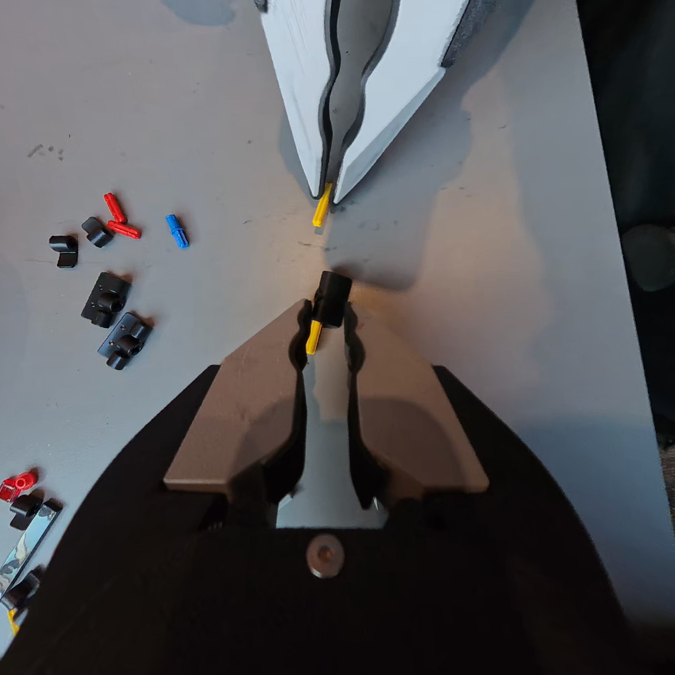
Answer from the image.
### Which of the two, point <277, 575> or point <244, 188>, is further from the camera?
Point <244, 188> is further away.

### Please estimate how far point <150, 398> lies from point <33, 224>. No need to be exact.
It's about 10 cm.

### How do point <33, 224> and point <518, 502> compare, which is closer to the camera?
Point <518, 502> is nearer.

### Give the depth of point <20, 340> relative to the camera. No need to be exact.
It's roughly 15 cm from the lens.

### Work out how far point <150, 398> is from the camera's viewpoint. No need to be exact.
15 cm.

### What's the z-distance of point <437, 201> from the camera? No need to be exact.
16 cm from the camera.

